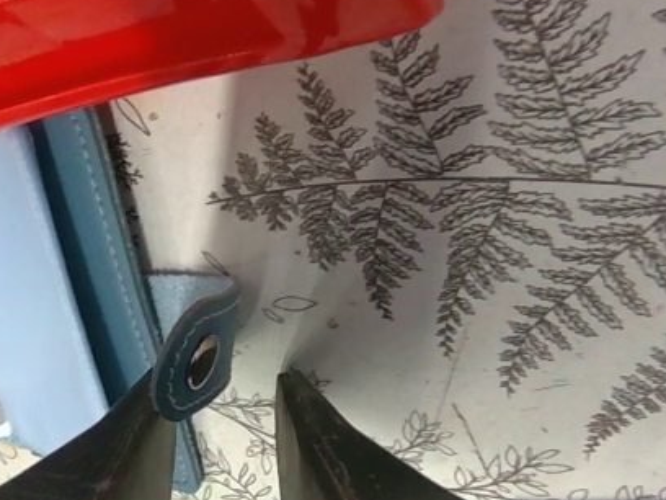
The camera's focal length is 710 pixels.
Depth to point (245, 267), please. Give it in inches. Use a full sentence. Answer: The distance between the lens and point (245, 267) is 5.5 in.
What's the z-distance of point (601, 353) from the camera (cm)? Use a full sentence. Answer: The distance between the lens and point (601, 353) is 12.4 cm.
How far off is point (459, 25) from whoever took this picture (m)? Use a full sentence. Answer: Point (459, 25) sits 0.108 m from the camera.
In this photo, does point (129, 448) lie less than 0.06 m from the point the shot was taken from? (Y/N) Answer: N
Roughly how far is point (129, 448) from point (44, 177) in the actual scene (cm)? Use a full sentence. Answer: The distance from point (129, 448) to point (44, 177) is 7.0 cm.
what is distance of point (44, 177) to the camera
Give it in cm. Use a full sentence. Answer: The camera is separated from point (44, 177) by 13.9 cm.
